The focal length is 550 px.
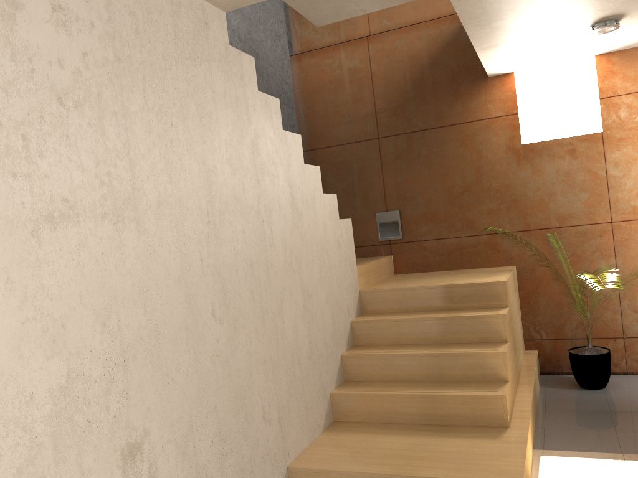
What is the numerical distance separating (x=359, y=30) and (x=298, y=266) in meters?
2.91

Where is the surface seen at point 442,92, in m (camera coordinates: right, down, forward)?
(1.07, -1.27, 4.79)

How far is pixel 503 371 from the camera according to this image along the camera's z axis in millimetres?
3279

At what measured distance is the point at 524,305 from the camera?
15.2 ft

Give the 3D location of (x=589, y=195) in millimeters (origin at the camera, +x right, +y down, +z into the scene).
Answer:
(2151, -349, 4391)

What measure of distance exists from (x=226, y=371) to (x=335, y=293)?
1.38 metres

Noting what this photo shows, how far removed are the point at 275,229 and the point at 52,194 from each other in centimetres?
143

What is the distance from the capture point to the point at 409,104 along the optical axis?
4910 mm

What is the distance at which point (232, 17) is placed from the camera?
4403 millimetres

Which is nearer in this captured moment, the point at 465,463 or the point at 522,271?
the point at 465,463

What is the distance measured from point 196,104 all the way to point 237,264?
2.46ft

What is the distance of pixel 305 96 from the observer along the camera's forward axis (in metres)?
5.30

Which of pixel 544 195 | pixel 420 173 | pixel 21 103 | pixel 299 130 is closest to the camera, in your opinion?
pixel 21 103

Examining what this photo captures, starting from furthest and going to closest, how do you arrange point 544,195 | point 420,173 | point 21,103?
point 420,173
point 544,195
point 21,103

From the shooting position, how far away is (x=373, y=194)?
200 inches

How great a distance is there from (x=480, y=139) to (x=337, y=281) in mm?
1931

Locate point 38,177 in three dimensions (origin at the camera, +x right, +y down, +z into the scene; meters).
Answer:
(-0.83, -0.18, 1.64)

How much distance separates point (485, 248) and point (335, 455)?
97.9 inches

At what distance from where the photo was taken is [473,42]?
3656 millimetres

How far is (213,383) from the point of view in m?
2.34

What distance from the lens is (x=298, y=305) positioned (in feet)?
10.4

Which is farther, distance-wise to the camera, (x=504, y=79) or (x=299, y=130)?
(x=299, y=130)

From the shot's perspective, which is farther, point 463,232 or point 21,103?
point 463,232
